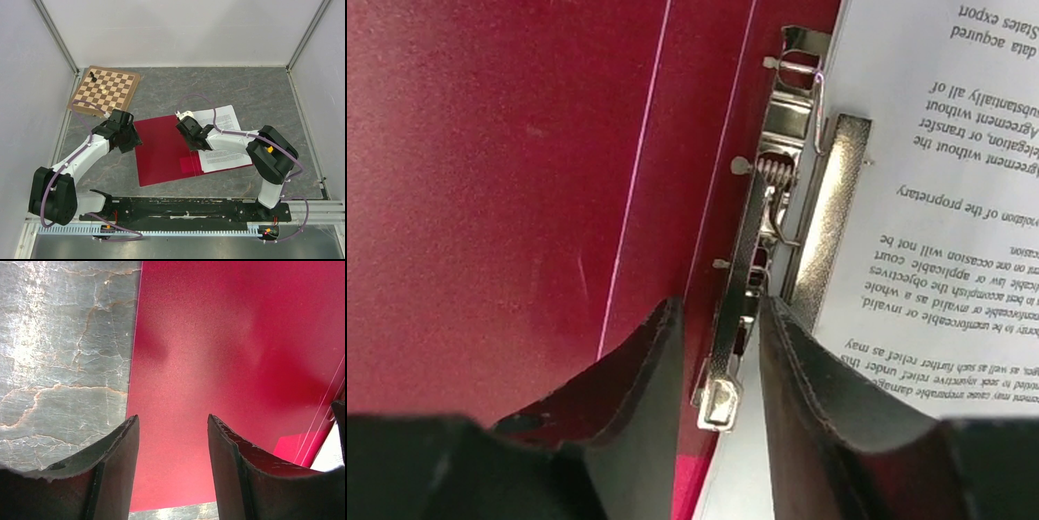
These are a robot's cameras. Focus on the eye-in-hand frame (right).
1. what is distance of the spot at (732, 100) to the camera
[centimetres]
13.7 cm
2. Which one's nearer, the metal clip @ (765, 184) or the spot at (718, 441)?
The metal clip @ (765, 184)
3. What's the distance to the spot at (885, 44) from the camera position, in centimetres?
13.5 cm
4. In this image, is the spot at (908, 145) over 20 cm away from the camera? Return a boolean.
False
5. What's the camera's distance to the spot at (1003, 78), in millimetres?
139 mm
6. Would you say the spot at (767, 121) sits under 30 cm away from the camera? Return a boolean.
True
